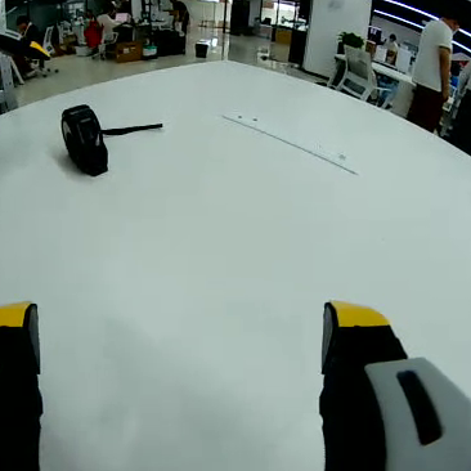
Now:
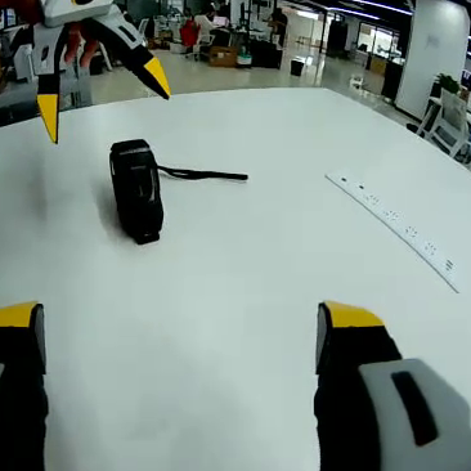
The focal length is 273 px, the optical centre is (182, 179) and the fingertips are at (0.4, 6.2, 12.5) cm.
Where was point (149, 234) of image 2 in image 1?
[100, 166]
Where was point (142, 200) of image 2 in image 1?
[91, 141]
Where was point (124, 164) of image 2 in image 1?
[74, 120]
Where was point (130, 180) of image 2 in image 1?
[81, 129]
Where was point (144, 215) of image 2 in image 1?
[94, 153]
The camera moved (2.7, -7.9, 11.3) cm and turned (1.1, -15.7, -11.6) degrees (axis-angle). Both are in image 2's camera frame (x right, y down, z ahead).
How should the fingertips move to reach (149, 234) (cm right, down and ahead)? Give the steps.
Match in image 1: (100, 166)
Lens distortion: small
Corrected for the turn = (100, 166) rotated by (-1.1, 15.7, 11.6) degrees = (180, 164)
Disparity in y = 164 - 234 = -70 px
Pixels from centre = 164 - 179 = -15 px
Depth = (focal length * move down - pixels from centre * move ahead) / disparity = (273 * (-7.9) - (-15) * 11.3) / (-70) = (-2156.7 - (-169.5)) / (-70) = -1987.2 / (-70) = 28.4 cm
Right of the camera ~ -3.5 cm
Down from the camera ~ 5.9 cm
From the fingertips = (right, down, depth) - fingertips = (-3.5, 5.9, 28.4) - (0.4, 6.2, 12.5) = (-3.9, -0.3, 15.9) cm
Between the fingers? no
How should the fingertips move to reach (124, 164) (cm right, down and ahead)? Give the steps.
Match in image 1: (74, 120)
Lens distortion: too large to triangulate
Depth ~ 26.5 cm
Right of the camera ~ -5.8 cm
Down from the camera ~ -1.5 cm
From the fingertips = (right, down, depth) - fingertips = (-5.8, -1.5, 26.5) - (0.4, 6.2, 12.5) = (-6.2, -7.7, 14.0) cm
Between the fingers? no
